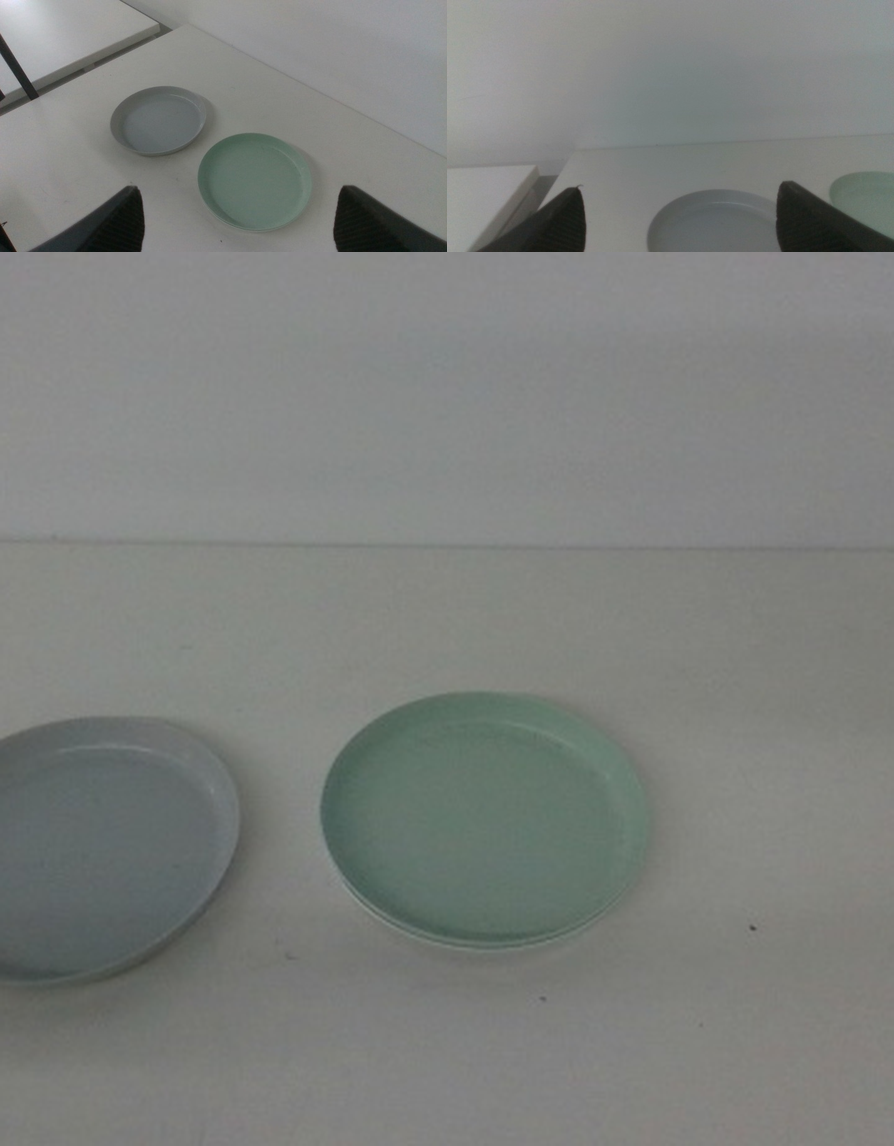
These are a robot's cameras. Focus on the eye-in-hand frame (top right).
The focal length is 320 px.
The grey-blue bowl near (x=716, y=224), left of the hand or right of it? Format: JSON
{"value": "right"}
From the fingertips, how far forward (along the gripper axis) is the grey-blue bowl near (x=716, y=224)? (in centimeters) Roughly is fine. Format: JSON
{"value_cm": 25}
